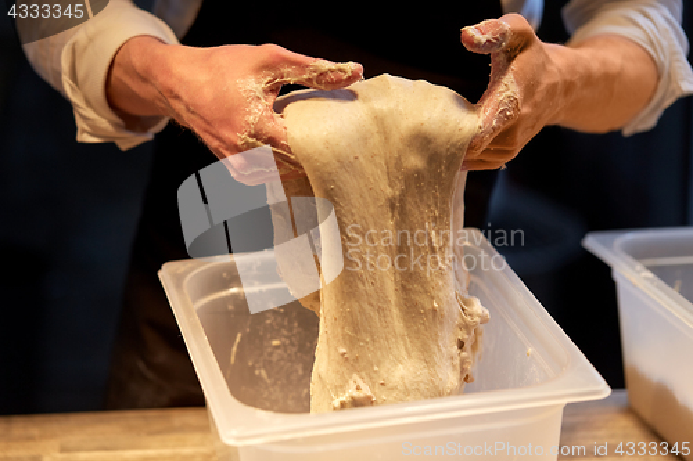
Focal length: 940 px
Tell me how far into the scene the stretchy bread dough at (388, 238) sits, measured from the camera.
24.9 in or so.
